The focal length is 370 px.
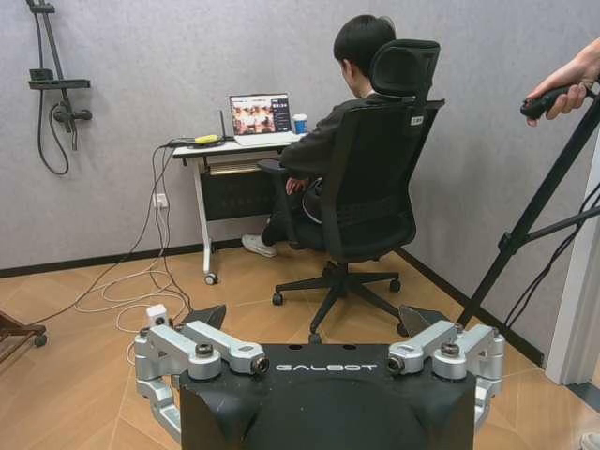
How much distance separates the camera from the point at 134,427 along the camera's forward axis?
1.201m

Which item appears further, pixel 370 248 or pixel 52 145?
pixel 52 145

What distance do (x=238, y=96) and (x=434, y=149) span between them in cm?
112.2

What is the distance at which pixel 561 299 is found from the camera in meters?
1.241

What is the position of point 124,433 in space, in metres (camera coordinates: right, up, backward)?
(-0.562, -0.672, -1.187)

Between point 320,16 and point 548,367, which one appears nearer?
point 548,367

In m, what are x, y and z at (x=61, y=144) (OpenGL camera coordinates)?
(-1.377, 0.485, -2.132)

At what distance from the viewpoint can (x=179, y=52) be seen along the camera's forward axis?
212.8 centimetres

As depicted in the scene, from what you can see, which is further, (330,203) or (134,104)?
(134,104)

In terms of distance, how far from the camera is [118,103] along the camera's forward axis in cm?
213.9

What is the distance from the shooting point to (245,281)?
6.850 feet

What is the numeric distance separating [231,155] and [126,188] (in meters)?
0.816

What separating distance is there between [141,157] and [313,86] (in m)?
1.173

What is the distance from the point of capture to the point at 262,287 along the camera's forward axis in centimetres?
201.9

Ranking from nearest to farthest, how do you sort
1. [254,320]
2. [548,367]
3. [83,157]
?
[548,367] < [254,320] < [83,157]

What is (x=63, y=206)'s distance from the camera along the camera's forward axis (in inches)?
88.39

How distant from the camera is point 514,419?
3.868 ft

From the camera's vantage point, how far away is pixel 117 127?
7.143 ft

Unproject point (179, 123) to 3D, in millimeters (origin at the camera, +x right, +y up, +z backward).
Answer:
(-719, 641, -2250)

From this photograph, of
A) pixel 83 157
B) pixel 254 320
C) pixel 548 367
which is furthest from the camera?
pixel 83 157

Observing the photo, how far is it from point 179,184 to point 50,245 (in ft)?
2.940

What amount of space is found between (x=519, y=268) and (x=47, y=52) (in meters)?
2.539

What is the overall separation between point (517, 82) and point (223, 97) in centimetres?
159.1
